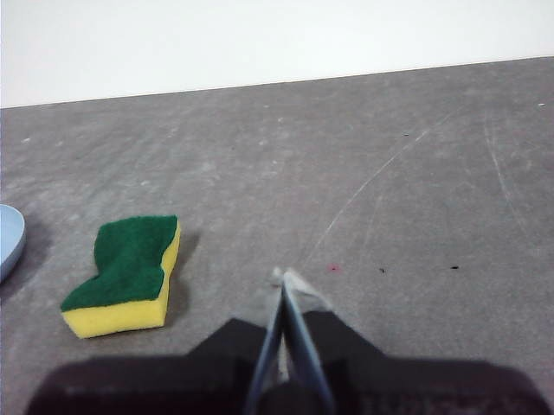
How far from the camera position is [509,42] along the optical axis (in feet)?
2.234

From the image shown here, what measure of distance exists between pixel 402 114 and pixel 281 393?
1.671 feet

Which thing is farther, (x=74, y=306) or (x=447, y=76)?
(x=447, y=76)

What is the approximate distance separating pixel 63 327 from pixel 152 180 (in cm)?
21.7

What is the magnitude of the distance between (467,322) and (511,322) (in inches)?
1.05

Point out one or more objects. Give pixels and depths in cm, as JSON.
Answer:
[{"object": "sponge", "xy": [128, 275], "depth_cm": 27.8}]

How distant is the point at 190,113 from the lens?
2.157ft

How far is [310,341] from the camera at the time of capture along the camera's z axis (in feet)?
0.280

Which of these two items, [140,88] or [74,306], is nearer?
[74,306]

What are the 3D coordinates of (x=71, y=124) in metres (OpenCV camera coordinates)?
(-0.368, -0.142, 0.680)

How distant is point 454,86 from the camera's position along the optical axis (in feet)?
2.031

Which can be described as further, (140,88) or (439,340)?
(140,88)

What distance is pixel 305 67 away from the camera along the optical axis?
0.733 m

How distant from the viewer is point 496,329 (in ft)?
0.809

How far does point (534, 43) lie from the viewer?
0.679 m

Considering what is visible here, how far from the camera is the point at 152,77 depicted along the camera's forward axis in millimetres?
767

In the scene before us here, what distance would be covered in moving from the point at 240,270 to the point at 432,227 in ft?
0.549

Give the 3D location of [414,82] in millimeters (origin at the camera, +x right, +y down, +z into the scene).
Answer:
(219, -209, 659)
